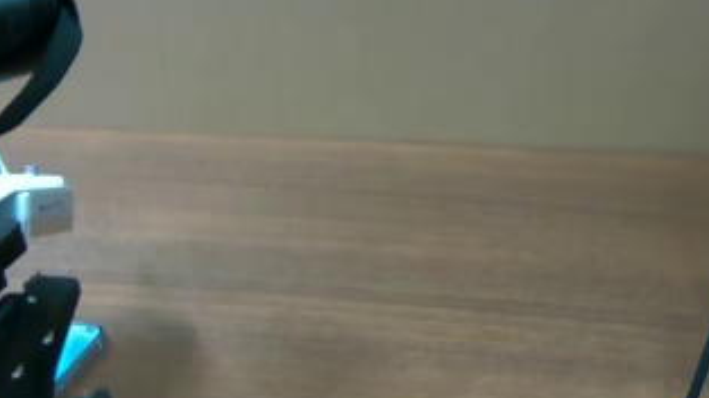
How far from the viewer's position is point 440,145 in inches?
25.21

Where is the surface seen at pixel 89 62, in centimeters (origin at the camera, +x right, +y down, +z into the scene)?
(-22.9, -12.1, 68.6)

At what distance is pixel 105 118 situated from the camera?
712 mm

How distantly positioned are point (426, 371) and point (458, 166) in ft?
0.824

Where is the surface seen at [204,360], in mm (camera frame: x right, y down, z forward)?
(-76, 85, 408)

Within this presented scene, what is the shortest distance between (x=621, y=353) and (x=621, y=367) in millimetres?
11

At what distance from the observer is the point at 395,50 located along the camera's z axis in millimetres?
616

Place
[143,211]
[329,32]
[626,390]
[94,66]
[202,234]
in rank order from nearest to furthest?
[626,390] < [202,234] < [143,211] < [329,32] < [94,66]

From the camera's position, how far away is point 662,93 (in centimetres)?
58.0

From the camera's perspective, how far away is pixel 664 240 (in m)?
0.477

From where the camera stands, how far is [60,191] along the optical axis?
1.312 feet

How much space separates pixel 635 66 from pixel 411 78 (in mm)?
188

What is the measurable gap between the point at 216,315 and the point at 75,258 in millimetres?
123

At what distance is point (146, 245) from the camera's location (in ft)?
1.712

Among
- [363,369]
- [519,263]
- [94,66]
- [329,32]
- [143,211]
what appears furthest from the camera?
[94,66]

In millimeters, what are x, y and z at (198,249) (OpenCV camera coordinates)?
(-100, 33, 510)

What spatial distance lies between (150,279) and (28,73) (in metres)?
0.192

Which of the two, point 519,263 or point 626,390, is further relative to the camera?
point 519,263

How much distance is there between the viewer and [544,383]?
1.200 feet

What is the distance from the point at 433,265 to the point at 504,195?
0.364 ft

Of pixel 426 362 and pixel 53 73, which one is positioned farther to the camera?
pixel 426 362

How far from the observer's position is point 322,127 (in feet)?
2.185
